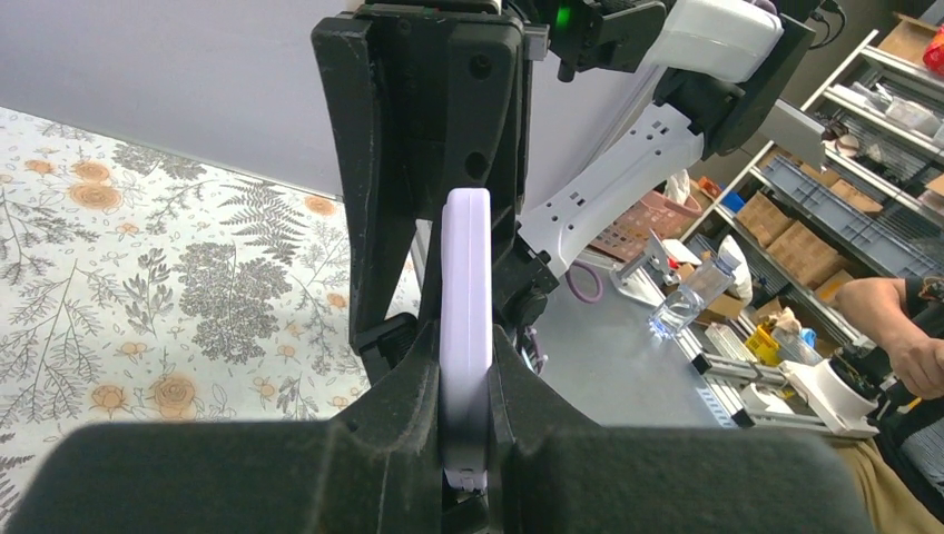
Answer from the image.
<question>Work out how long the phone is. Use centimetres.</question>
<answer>~7.5 cm</answer>
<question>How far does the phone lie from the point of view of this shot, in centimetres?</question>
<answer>~11.3 cm</answer>
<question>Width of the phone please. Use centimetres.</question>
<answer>~1.2 cm</answer>
